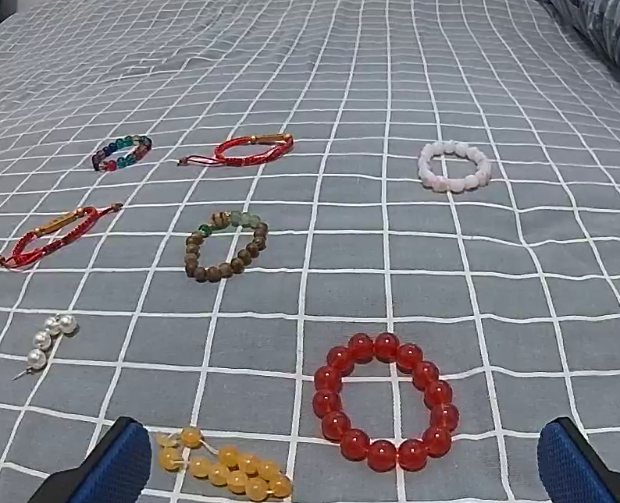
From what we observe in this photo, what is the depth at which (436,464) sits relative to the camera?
0.193m

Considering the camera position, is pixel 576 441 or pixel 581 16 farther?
pixel 581 16

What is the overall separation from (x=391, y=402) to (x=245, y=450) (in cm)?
7.4

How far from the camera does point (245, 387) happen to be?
0.232 meters

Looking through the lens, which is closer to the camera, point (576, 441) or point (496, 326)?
point (576, 441)

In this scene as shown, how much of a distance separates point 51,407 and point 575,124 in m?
0.533

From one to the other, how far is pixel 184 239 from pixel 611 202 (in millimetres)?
324

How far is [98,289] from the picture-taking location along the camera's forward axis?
290 mm

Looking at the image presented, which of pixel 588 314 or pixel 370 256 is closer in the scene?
pixel 588 314

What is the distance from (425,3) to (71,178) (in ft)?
2.495

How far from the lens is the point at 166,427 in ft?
0.704

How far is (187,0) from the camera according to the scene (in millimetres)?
963

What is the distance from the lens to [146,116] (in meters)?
0.522

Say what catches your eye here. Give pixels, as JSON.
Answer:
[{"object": "red bead bracelet", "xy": [384, 401]}]

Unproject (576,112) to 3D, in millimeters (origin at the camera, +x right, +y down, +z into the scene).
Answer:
(309, -171, 490)

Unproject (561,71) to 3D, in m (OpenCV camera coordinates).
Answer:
(0.372, -0.282, 0.621)

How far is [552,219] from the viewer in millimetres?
319

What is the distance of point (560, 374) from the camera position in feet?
0.733
